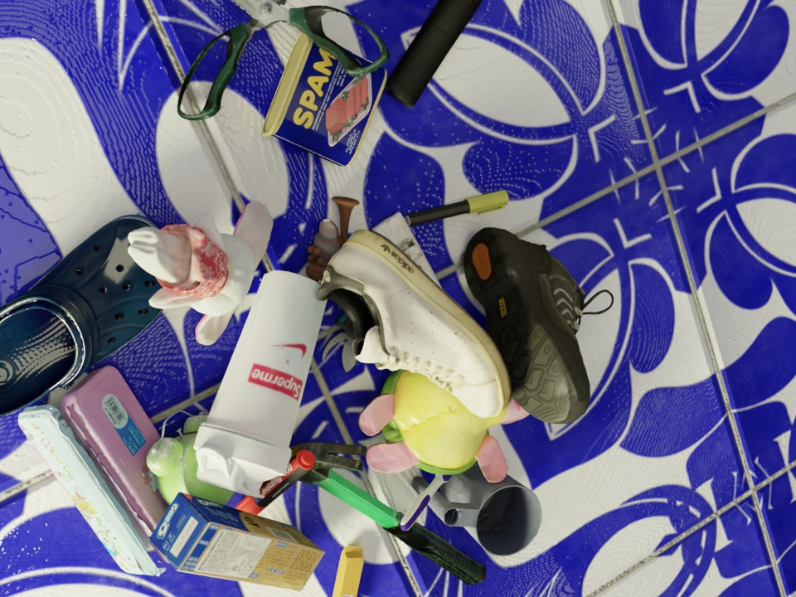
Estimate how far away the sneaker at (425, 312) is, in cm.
77.3
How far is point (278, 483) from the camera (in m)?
0.790
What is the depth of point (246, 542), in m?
0.752
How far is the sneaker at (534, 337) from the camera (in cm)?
85.7
